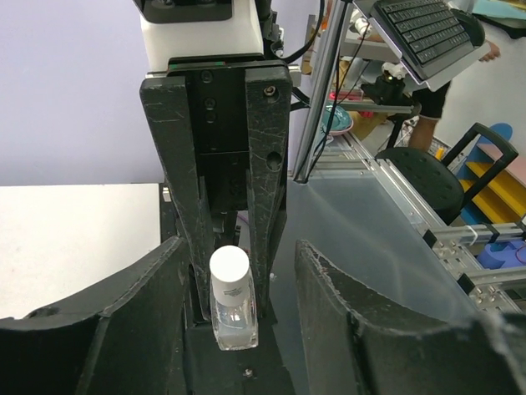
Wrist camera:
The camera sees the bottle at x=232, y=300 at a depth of 15.3 cm.
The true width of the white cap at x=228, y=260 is 1.5 cm.
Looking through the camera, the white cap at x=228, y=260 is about 14.3 cm away.
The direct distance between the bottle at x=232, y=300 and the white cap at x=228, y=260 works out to 2.1 cm.
